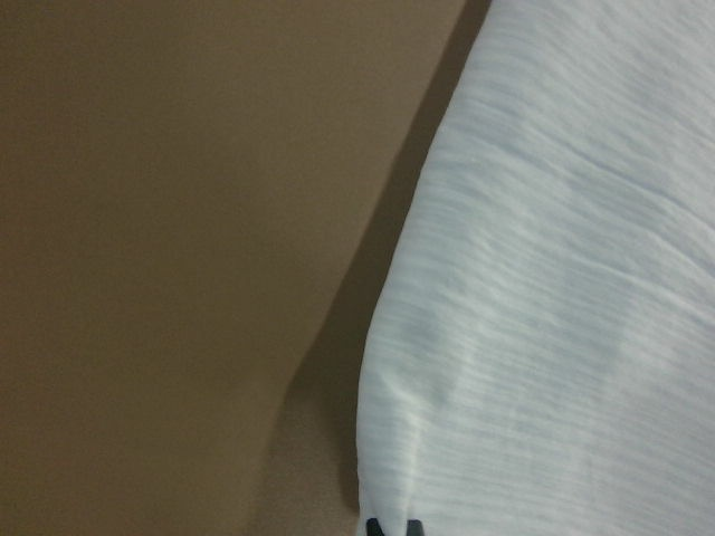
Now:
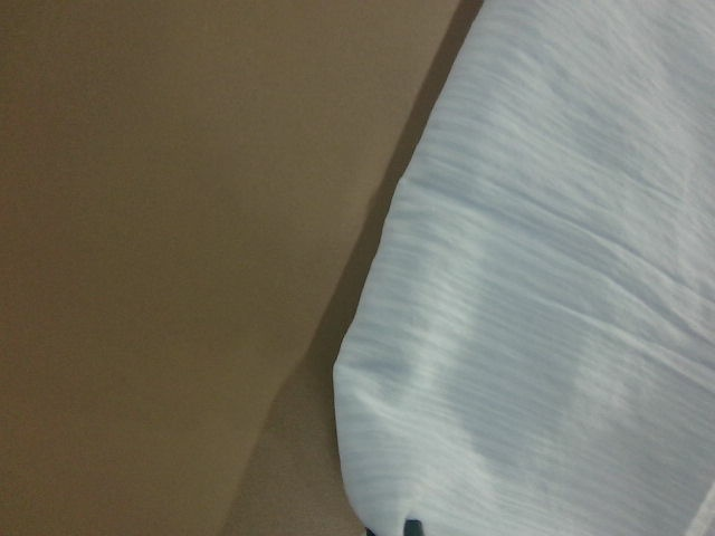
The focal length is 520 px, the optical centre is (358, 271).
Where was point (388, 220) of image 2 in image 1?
[423, 174]
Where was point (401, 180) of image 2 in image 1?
[438, 130]
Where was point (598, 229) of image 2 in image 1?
[645, 182]
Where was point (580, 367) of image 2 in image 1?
[626, 332]
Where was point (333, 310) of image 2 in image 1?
[363, 273]
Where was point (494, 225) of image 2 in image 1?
[536, 177]
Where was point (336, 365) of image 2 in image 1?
[369, 335]
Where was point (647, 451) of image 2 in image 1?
[694, 420]
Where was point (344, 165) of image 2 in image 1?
[373, 111]
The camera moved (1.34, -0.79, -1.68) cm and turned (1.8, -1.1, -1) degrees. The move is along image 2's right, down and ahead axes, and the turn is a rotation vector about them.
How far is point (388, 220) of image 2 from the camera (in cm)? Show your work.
Match in image 1: (423, 174)
Lens distortion: small
Corrected for the turn = (423, 174) rotated by (-1.8, 1.1, 1) degrees = (434, 192)
Shift in x = 434 - 388 = 46 px
Pixels from centre = 434 - 358 = 76 px
Depth = (focal length × move right - pixels from centre × move ahead) / shift = (520 × 1.34 - 76 × (-1.68)) / 46 = (696.8 - (-127.68)) / 46 = 824.48 / 46 = 17.9 cm
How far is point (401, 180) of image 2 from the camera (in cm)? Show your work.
Match in image 1: (438, 130)
Lens distortion: small
Corrected for the turn = (438, 130) rotated by (-1.8, 1.1, 1) degrees = (450, 148)
Shift in x = 450 - 401 = 49 px
Pixels from centre = 450 - 358 = 92 px
Depth = (focal length × move right - pixels from centre × move ahead) / shift = (520 × 1.34 - 92 × (-1.68)) / 49 = (696.8 - (-154.56)) / 49 = 851.36 / 49 = 17.4 cm
